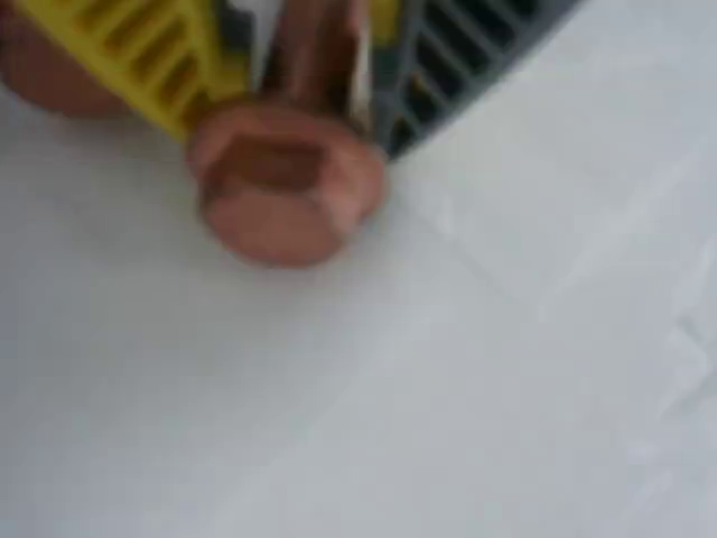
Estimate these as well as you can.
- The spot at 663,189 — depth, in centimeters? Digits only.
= 13.4
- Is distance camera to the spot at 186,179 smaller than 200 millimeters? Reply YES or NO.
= YES
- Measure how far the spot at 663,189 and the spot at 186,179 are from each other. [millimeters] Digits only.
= 124
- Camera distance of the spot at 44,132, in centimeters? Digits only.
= 12.4
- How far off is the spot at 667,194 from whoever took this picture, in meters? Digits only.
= 0.135
